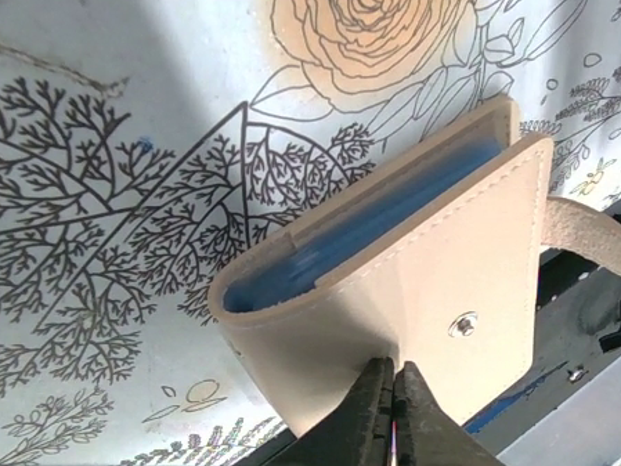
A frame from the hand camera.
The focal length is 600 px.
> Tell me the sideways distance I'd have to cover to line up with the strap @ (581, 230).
The left/right gap between the gripper fingers and the strap @ (581, 230) measures 52 mm right.
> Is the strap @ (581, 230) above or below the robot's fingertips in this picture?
The strap @ (581, 230) appears above the robot's fingertips in the picture.
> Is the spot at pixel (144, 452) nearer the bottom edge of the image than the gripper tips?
Yes.
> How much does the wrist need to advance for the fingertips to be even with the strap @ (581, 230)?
For the fingertips to be even with the strap @ (581, 230), the arm must advance 38 mm.
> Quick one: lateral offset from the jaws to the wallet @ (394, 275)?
The left/right displacement of the wallet @ (394, 275) relative to the tool tip is 1 mm right.
